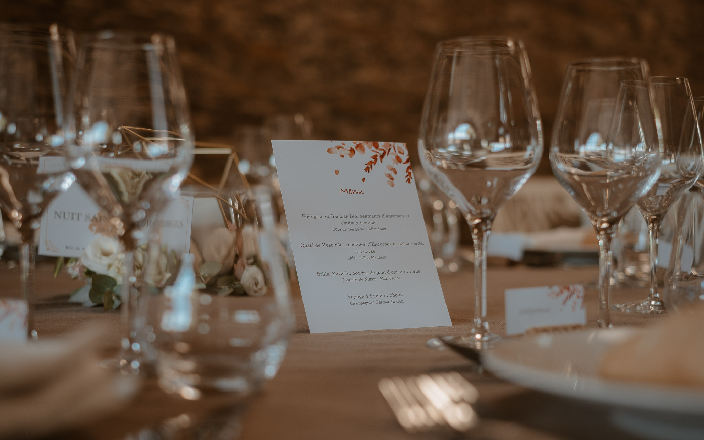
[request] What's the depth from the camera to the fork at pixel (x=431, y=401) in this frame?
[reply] 52.2 cm
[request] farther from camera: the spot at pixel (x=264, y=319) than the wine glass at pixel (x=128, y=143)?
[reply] no
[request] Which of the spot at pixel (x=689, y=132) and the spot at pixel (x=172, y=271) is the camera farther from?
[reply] the spot at pixel (x=689, y=132)
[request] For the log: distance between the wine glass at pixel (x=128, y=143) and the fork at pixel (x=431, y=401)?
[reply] 24.6 cm
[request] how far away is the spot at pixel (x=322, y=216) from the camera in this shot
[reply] 79.8 cm
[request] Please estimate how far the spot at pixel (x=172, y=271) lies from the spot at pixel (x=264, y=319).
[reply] 5.5 cm
